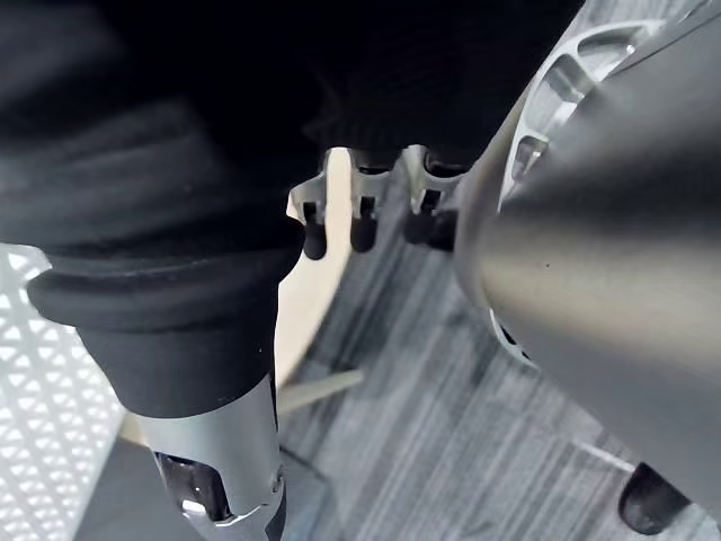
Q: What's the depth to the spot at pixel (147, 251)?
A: 5.4 cm
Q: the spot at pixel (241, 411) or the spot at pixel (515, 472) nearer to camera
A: the spot at pixel (241, 411)
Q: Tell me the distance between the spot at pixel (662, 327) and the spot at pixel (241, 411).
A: 12.3 cm
